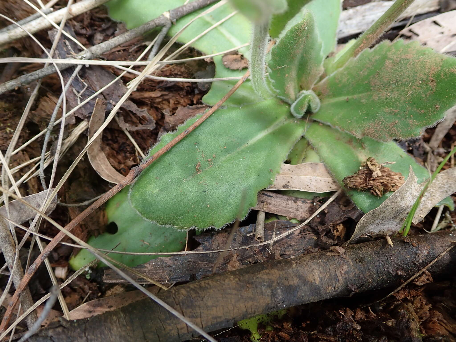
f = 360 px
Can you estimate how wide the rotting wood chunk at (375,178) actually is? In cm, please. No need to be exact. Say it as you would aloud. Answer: two centimetres
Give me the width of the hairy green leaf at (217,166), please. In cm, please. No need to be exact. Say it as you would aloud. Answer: six centimetres
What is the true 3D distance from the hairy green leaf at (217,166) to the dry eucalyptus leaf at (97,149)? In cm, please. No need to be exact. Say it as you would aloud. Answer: seven centimetres
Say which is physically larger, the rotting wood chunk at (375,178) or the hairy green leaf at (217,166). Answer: the hairy green leaf
